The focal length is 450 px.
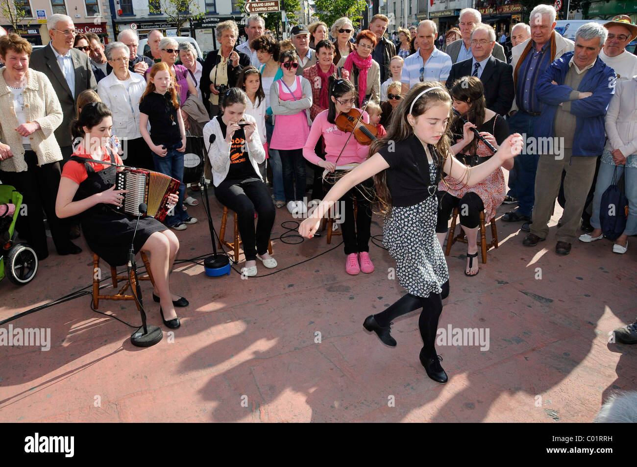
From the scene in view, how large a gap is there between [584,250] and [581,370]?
7.05ft

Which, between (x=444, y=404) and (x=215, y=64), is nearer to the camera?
(x=444, y=404)

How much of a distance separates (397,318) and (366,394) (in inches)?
38.5

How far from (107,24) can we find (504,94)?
36.7 metres

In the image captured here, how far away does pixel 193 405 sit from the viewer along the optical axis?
2746 millimetres

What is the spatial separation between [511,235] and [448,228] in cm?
81

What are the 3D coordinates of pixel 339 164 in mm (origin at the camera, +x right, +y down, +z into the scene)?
(217, -705, 4598)

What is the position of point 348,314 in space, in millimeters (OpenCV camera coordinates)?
(241, 662, 3670)

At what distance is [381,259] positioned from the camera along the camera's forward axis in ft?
15.3

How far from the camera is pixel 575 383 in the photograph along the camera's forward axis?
2.86 m

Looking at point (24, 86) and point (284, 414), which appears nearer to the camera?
point (284, 414)

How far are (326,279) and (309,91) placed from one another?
2485 millimetres

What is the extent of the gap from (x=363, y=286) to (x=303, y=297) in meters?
0.57

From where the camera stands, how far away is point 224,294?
4.05 metres

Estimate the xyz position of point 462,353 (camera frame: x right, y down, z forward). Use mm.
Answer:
(1020, 848, 3197)

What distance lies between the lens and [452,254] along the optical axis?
4.75 metres

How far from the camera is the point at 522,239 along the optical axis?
5.00 meters

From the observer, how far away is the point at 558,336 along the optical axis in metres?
3.32

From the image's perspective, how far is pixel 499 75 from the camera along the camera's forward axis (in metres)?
4.95

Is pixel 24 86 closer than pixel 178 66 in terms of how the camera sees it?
Yes
